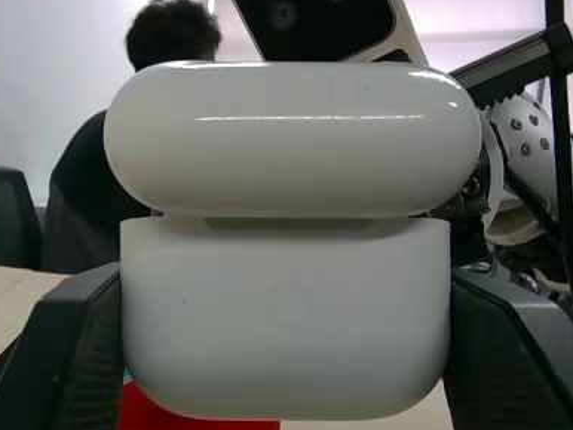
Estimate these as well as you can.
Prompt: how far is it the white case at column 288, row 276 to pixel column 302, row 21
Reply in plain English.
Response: distance from the white case at column 288, row 276 to pixel column 302, row 21 is roughly 112 mm

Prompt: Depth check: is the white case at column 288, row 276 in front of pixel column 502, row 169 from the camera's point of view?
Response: Yep

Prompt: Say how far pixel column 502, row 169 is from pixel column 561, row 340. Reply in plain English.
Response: Pixel column 502, row 169 and pixel column 561, row 340 are 174 mm apart.

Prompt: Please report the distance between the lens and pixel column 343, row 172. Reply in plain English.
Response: In this image, the depth of pixel column 343, row 172 is roughly 79 mm.

